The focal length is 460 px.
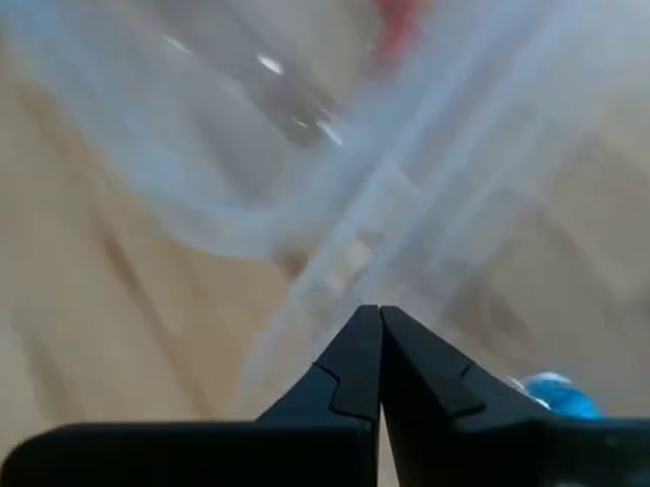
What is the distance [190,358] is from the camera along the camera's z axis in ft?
0.962

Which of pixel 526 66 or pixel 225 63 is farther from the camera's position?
pixel 225 63

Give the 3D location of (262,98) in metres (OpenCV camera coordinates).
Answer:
(-0.038, -0.090, 0.289)

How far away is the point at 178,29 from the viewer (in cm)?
31.6

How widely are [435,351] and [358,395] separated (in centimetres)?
2.1

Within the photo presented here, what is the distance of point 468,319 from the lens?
23.5 cm

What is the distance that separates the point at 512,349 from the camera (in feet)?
0.743

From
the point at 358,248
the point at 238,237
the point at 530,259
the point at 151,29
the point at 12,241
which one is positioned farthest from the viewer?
the point at 12,241

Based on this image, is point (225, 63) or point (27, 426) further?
point (27, 426)

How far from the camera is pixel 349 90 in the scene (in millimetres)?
268

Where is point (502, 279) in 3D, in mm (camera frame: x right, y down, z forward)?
(90, 18, 231)

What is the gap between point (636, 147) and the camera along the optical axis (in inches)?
8.39

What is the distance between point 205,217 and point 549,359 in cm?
21.3

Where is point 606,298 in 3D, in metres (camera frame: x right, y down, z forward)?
(0.133, 0.026, 0.213)

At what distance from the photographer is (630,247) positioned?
0.692 ft

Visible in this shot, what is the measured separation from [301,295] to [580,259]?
148 mm

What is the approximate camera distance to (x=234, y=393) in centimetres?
28.0

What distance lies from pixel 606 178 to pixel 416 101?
0.103m

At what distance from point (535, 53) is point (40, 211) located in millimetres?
348

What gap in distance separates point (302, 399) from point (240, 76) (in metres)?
0.271

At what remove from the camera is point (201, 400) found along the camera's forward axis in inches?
11.33

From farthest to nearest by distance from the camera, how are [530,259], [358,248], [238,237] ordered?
[238,237]
[358,248]
[530,259]

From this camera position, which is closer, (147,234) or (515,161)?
(515,161)
